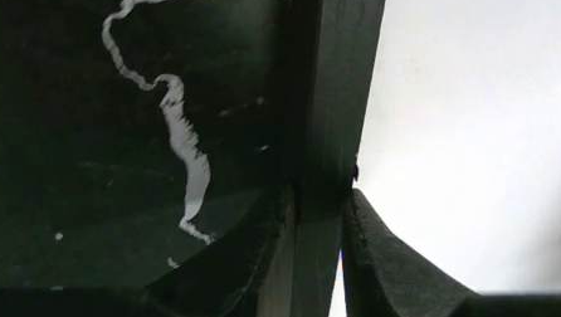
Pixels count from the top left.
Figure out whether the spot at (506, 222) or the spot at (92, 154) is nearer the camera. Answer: spot at (92, 154)
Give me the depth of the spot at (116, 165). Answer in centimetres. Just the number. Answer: 13.2
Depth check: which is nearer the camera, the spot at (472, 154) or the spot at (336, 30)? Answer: spot at (336, 30)
